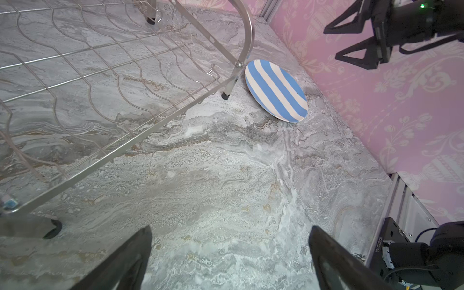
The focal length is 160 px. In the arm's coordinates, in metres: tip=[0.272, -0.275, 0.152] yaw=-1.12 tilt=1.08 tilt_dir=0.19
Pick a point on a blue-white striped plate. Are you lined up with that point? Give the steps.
Blue-white striped plate: at (276, 91)
Going straight down, the gripper lands at: (182, 242)
Error right in the picture ≈ 0.205 m
Error up in the picture ≈ 0.342 m
Picture right, in the arm's axes = (cos(yaw), sin(yaw)) = (cos(-1.12), sin(-1.12)) = (0.436, -0.900)
Picture up, in the arm's axes = (-sin(yaw), cos(yaw)) = (0.900, 0.436)
Move = error right · picture right + error up · picture up = 0.205 · (0.436, -0.900) + 0.342 · (0.900, 0.436) = (0.397, -0.035) m
Goal = tip + move = (0.272, -0.275) + (0.397, -0.035) = (0.669, -0.310) m
Length of the move = √(0.397² + (-0.035)²) = 0.399 m
Lined up (within 0.02 m)? 0.399 ≥ 0.02, so no
